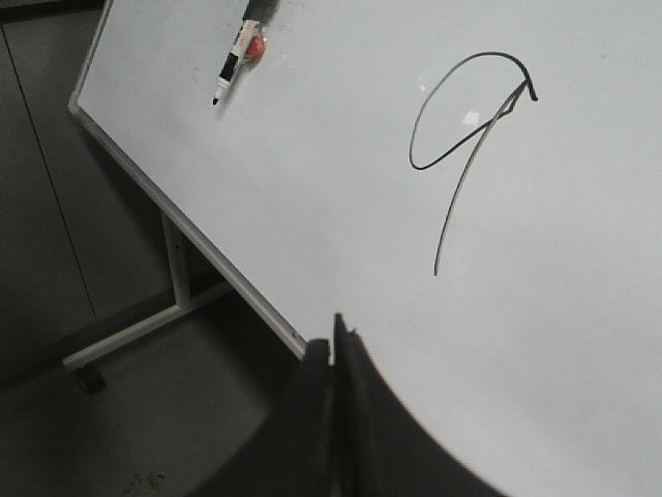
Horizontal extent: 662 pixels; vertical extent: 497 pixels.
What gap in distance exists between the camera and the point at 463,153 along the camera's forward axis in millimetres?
401

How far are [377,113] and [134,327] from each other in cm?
98.5

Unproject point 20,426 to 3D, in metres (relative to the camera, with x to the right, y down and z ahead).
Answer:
(-0.668, 0.411, 1.116)

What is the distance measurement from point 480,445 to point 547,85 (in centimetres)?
26.4

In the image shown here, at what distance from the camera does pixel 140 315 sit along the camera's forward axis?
126.8 cm

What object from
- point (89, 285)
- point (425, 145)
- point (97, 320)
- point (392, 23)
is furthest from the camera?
point (97, 320)

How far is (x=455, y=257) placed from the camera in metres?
0.399

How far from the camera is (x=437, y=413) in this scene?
15.74 inches

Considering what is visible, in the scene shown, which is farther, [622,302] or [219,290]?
[219,290]

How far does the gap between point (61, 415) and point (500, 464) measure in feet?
3.544

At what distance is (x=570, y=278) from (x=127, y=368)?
1.151 metres

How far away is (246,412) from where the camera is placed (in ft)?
3.910

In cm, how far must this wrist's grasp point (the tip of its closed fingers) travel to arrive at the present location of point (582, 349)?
27.9

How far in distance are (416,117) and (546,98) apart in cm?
10.4

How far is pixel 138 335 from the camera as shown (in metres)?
1.240

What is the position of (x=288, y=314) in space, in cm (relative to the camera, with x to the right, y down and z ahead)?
(-3.9, 7.7, 50.3)

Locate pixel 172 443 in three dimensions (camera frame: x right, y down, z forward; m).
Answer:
(-0.340, 0.452, 1.123)

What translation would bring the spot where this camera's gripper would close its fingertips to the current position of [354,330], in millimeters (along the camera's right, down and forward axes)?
(21, 52, 336)

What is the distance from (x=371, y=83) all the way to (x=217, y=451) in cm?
93.5

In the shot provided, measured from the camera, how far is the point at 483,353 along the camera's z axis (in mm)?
379

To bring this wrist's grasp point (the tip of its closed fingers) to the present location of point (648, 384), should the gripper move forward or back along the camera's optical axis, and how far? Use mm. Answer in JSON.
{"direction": "forward", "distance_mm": 197}

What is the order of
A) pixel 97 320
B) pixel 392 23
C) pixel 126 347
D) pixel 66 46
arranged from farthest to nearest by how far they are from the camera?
1. pixel 126 347
2. pixel 97 320
3. pixel 66 46
4. pixel 392 23

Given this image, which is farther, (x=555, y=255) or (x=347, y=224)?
(x=347, y=224)

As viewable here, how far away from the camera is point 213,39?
0.599 m

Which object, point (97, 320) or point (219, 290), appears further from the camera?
point (219, 290)

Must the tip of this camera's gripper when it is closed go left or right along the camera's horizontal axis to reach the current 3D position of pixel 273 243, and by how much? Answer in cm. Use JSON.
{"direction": "left", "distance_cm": 5.9}

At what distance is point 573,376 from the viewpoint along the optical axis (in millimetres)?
340
